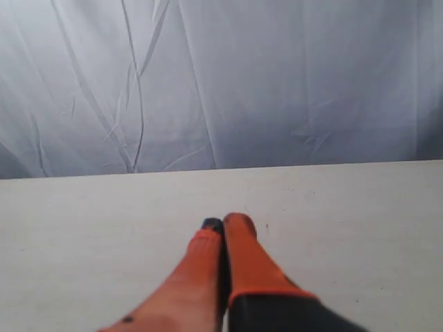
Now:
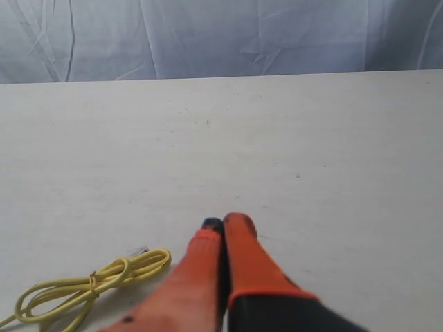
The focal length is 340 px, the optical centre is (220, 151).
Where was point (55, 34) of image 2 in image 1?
[127, 126]
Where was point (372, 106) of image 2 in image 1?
[428, 209]
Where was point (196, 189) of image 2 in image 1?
hidden
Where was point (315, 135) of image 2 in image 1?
[372, 246]
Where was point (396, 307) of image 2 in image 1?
out of view
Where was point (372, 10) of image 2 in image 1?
[421, 99]
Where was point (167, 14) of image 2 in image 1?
[224, 108]
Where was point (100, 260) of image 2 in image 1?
out of view
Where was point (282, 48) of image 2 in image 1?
[332, 132]
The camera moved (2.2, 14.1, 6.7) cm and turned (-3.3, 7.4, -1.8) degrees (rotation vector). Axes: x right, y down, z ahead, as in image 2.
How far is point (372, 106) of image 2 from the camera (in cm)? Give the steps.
Match in image 1: (428, 209)
Lens distortion: small
With the camera's turn undone = (428, 209) rotated by (3.3, -7.4, 1.8) degrees = (369, 191)
Parallax in y = 191 − 106 = 85 px
Pixels from centre = 191 − 151 = 40 px
Depth = (focal length × move down − pixels from centre × move ahead) / parallax = (340 × 14.1 − 40 × 6.7) / 85 = (4794 − 268) / 85 = 4526 / 85 = 53.2 cm
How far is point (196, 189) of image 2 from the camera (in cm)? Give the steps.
Match in image 1: hidden, so can't triangulate
Depth ≈ 40.1 cm
